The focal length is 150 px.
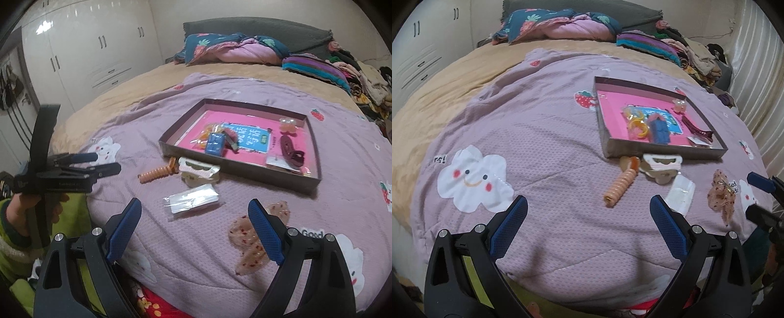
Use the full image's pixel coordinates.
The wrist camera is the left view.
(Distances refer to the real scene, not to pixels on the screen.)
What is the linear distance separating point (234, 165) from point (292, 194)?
11.1 cm

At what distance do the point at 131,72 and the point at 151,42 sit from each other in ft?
2.513

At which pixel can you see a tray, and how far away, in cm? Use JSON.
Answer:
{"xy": [316, 156], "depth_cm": 21.3}

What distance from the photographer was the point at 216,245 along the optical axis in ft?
0.564

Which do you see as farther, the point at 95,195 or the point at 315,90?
the point at 315,90

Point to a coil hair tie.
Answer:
(157,173)

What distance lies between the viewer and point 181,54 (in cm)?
135.1

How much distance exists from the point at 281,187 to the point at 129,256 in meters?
0.287

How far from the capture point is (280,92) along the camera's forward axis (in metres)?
0.490

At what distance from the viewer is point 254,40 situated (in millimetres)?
969

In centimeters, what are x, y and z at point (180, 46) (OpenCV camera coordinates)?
(-25.9, -203.0, 210.2)

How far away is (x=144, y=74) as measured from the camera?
1271mm

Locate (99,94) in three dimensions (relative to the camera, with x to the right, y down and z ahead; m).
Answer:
(-1.413, -0.975, 1.730)

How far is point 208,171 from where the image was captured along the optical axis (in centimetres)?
24.4

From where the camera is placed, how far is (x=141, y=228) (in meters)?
0.205

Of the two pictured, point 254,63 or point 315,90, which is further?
point 254,63

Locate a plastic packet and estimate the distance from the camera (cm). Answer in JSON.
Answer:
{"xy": [191, 201], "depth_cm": 21.3}

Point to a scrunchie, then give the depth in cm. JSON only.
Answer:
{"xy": [247, 247], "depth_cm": 14.9}

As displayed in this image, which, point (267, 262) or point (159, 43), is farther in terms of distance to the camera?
point (159, 43)

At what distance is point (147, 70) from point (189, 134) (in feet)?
8.649

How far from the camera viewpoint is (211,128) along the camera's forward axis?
1.094 ft
